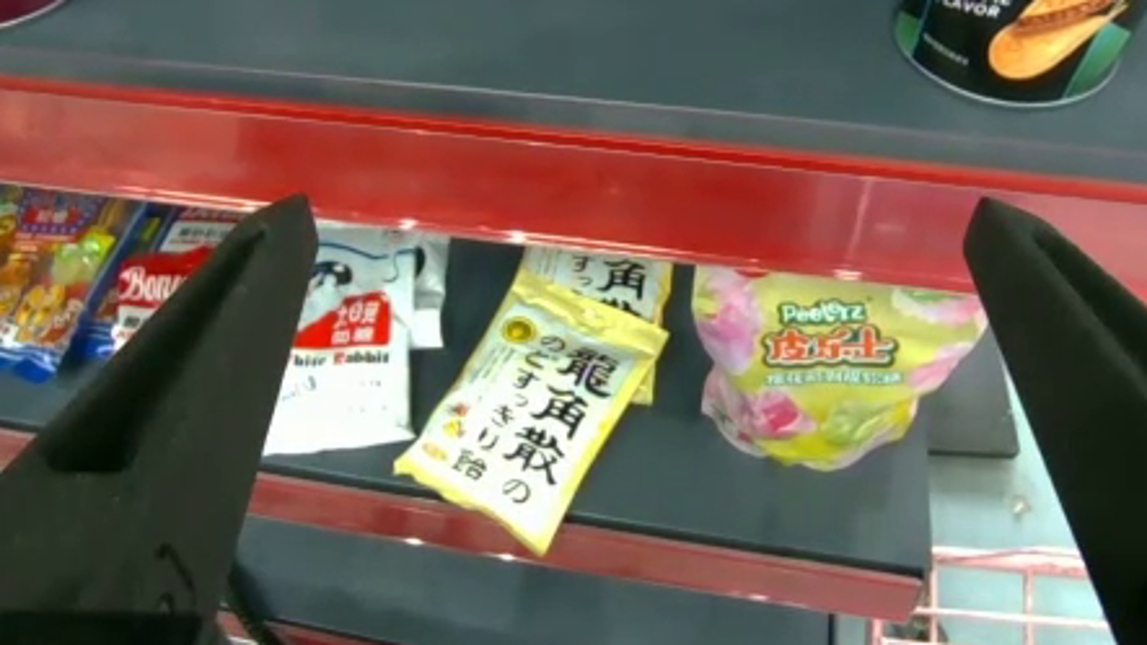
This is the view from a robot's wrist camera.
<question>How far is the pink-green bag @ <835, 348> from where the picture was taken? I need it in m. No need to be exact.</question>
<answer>0.53 m</answer>
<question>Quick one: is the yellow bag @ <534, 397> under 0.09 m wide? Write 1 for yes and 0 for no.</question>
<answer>0</answer>
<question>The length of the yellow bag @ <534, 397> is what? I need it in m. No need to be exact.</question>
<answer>0.19 m</answer>
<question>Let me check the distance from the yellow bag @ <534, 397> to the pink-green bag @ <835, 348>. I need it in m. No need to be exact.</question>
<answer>0.24 m</answer>
